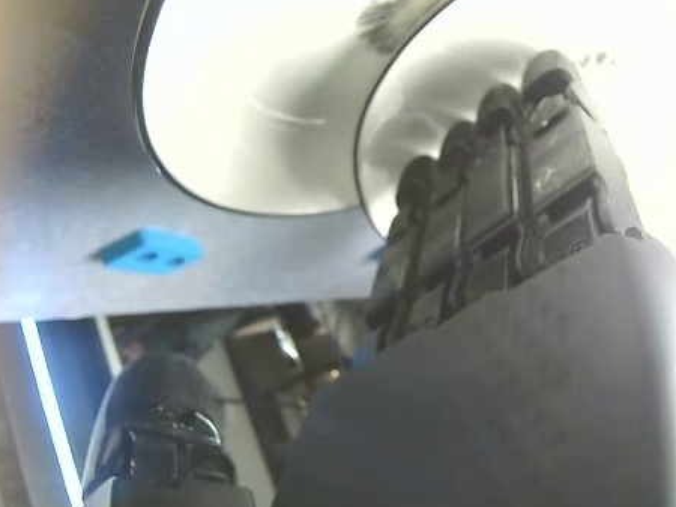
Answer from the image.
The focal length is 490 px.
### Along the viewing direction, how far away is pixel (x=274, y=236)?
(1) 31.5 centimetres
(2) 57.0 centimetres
(1) 31.5 centimetres

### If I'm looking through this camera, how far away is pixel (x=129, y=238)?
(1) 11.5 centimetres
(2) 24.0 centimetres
(2) 24.0 centimetres

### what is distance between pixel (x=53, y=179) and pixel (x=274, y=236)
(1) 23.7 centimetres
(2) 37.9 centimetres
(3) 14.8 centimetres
(3) 14.8 centimetres

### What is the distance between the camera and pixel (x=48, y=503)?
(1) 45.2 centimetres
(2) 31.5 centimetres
(1) 45.2 centimetres

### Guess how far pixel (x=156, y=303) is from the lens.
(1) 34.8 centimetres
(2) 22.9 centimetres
(1) 34.8 centimetres

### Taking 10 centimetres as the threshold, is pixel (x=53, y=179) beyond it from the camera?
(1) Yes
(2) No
(1) Yes

